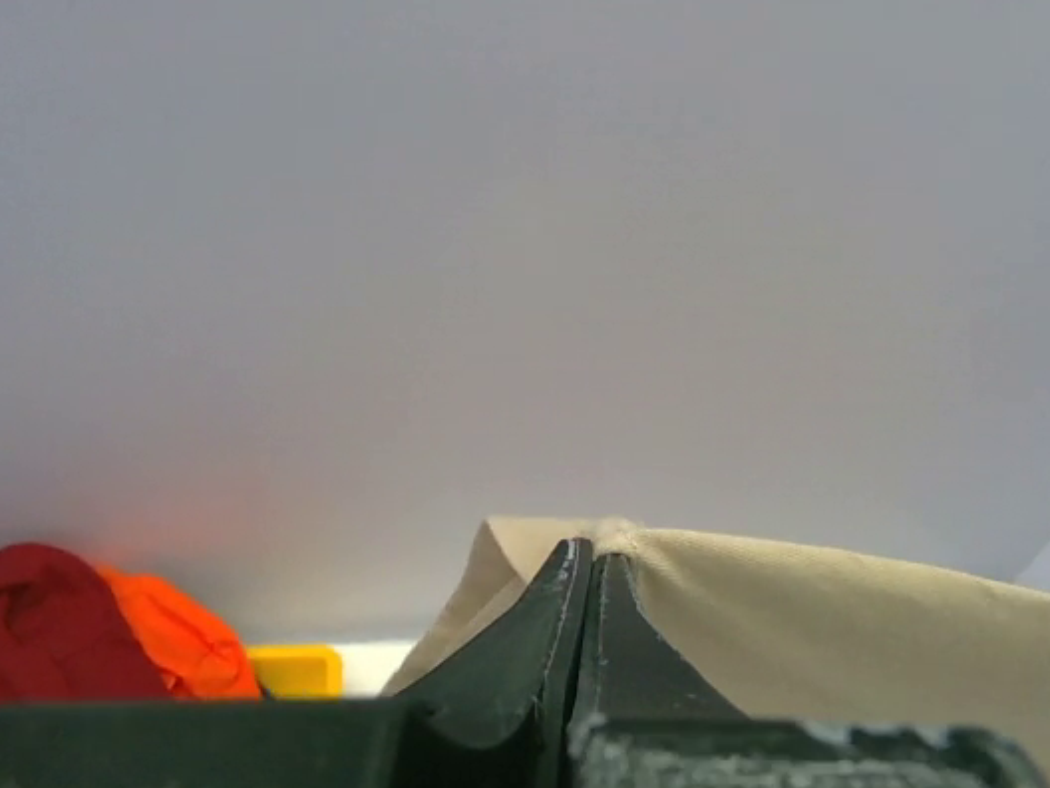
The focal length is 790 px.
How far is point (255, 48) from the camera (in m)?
0.36
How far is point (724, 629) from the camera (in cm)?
16.0
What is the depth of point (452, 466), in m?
0.59
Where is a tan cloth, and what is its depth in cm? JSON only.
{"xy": [879, 619], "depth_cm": 16.6}
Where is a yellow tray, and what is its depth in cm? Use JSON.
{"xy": [291, 669], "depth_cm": 62.8}
